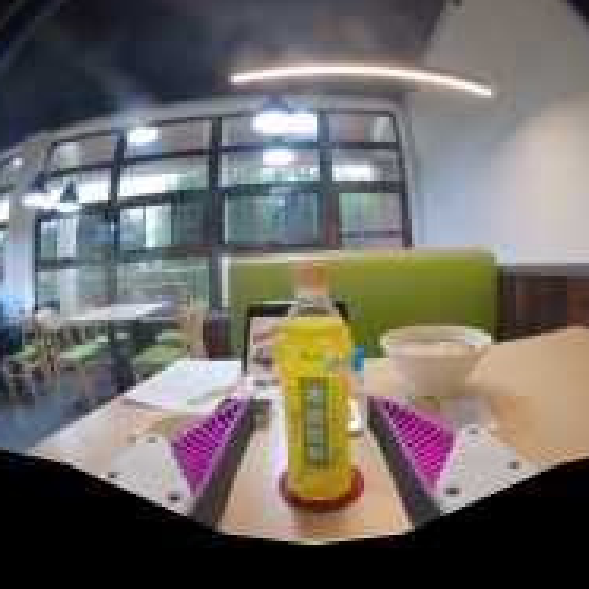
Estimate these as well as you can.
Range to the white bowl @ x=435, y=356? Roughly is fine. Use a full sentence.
The white bowl @ x=435, y=356 appears at a camera distance of 0.3 metres.
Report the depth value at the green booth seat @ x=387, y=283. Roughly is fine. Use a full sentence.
From the lens, the green booth seat @ x=387, y=283 is about 1.2 metres away.
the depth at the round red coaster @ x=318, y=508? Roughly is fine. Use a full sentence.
The photo places the round red coaster @ x=318, y=508 at a depth of 0.2 metres.
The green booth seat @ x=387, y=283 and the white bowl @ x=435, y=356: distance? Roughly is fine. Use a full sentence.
The straight-line distance between the green booth seat @ x=387, y=283 and the white bowl @ x=435, y=356 is 0.9 metres.
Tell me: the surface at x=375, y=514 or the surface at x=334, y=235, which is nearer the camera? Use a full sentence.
Of the surface at x=375, y=514 and the surface at x=334, y=235, the lower depth value goes to the surface at x=375, y=514.
